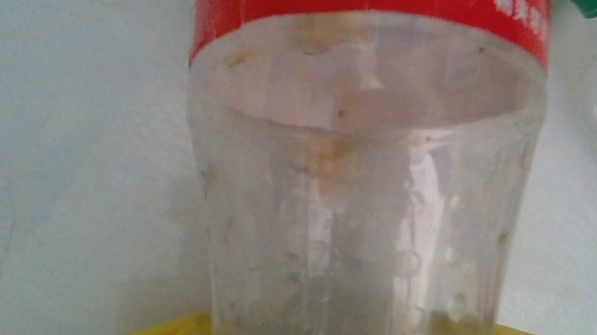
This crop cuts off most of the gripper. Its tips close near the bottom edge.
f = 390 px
lateral gap from the jaws to the red-labelled bottle @ (364, 199) (cm): right 0.7
fingers-to-red-labelled bottle @ (364, 199) vertical offset, tool frame (cm): up 4.0
